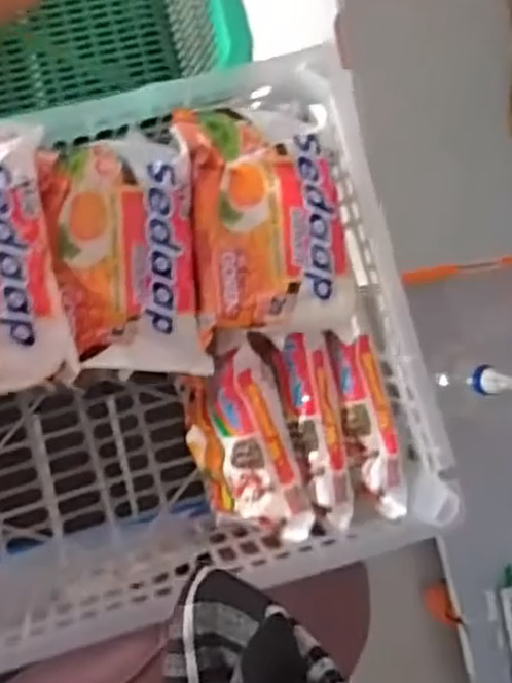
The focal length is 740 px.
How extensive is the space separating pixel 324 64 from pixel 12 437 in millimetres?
345

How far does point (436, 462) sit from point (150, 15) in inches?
15.97

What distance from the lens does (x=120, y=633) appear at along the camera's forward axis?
1.472 feet

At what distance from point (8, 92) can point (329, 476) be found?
37.8cm

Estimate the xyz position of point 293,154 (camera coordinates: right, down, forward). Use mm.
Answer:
(22, -116, 453)

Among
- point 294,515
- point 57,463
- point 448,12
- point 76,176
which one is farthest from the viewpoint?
point 448,12

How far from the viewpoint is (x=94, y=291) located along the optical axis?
43.7cm

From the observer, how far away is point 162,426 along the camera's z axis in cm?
57.5

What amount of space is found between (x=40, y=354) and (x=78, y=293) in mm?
50

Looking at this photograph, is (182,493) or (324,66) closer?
(324,66)

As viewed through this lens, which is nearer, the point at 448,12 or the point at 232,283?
the point at 232,283

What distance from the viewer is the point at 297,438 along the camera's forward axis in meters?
0.506

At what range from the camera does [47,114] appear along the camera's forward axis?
442 millimetres

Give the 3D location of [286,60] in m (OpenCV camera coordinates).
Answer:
(0.018, -0.176, 0.455)

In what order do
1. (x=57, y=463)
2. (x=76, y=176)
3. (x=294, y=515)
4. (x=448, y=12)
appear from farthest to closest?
1. (x=448, y=12)
2. (x=57, y=463)
3. (x=294, y=515)
4. (x=76, y=176)

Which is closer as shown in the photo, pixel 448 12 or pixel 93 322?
pixel 93 322

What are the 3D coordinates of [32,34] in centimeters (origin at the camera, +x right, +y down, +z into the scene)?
(-17.6, -24.1, 55.6)

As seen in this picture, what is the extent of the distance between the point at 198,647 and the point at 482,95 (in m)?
0.827

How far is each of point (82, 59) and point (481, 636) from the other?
0.772 meters

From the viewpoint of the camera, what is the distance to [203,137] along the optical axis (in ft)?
1.482

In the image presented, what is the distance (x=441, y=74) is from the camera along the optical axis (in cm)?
96.3

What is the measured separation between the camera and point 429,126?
991 mm

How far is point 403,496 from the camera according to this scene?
508 mm
